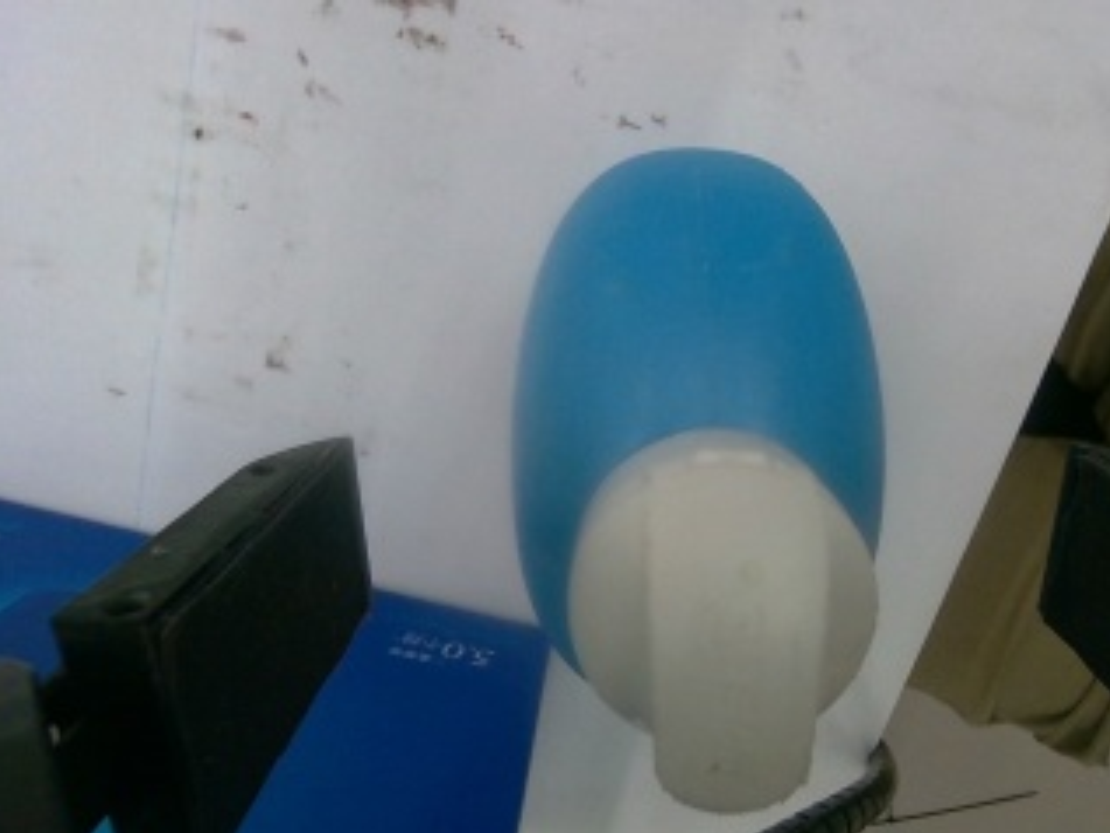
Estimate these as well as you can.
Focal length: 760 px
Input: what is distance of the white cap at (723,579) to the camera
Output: Approximately 7 centimeters
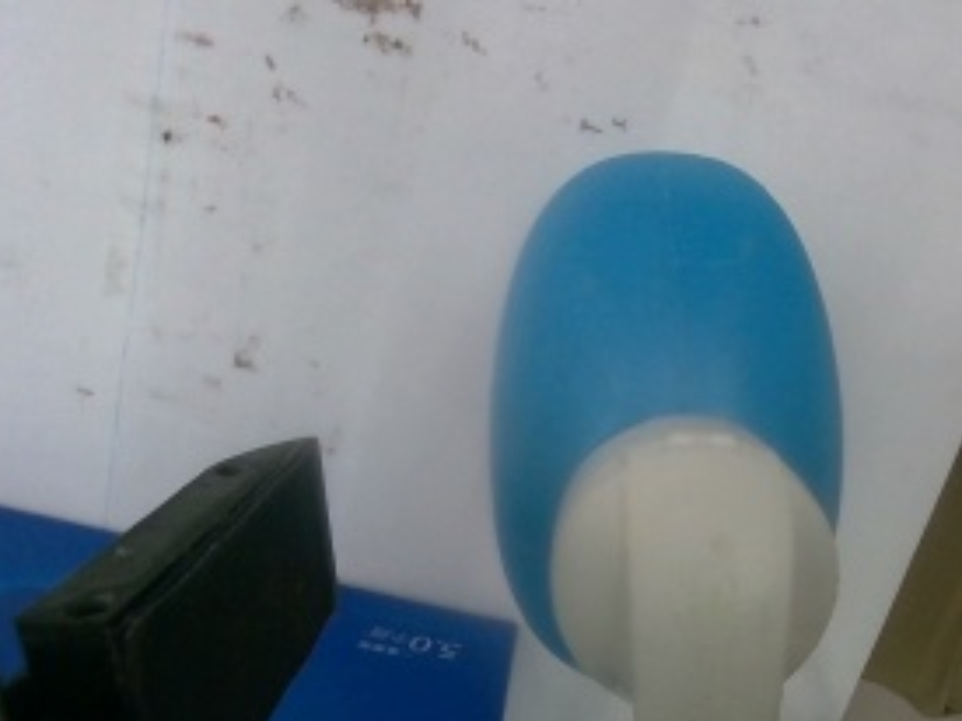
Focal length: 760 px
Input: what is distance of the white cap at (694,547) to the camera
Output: Approximately 8 centimeters
